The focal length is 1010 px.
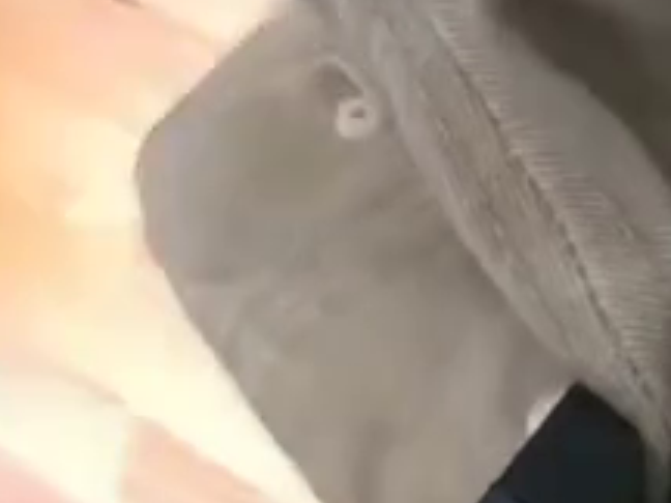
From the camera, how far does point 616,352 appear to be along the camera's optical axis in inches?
3.31

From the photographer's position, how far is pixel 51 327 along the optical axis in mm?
431

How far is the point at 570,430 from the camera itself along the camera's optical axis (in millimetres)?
78

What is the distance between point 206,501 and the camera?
40.2 cm

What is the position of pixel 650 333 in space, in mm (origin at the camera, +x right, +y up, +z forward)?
(27, -7, 83)

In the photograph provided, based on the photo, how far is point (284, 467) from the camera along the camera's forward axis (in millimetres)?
384

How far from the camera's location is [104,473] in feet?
1.40

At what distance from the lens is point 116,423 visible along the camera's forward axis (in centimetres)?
42.0

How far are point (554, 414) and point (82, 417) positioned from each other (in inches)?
14.49

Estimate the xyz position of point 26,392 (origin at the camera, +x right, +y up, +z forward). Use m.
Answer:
(-0.120, -0.056, 0.441)

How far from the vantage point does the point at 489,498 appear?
0.07 m

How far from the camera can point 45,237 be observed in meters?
0.43

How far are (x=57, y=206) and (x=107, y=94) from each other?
0.05 meters

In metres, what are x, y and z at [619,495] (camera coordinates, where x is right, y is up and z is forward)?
(0.020, -0.017, 0.067)
